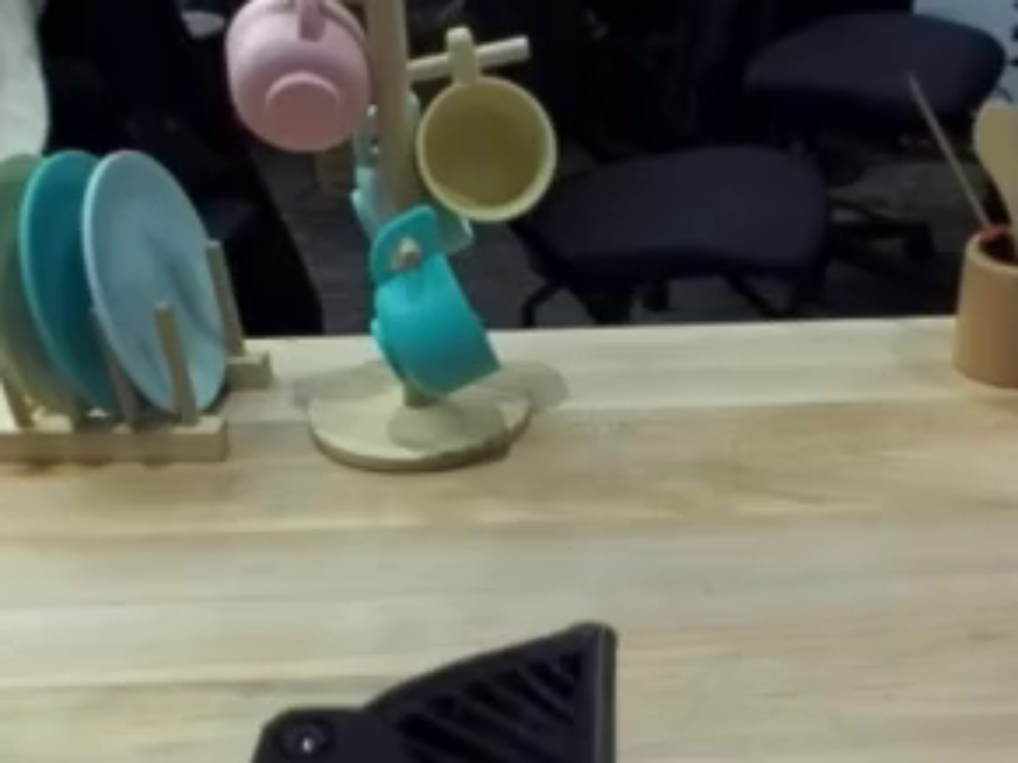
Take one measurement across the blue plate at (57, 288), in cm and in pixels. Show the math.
True size ≈ 9.5 cm
Edges: (53, 156), (76, 386)
Apparent size = √((76 − 53)² + (386 − 156)²) = 231 px
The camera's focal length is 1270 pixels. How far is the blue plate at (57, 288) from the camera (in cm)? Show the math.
Depth = focal length × true size / apparent size = 1270 × 9.5 / 231 = 52.2 cm
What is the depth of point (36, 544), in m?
0.52
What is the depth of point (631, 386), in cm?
61.6
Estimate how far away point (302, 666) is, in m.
0.46
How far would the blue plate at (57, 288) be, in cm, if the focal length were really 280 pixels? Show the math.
Depth = focal length × true size / apparent size = 280 × 9.5 / 231 = 11.5 cm
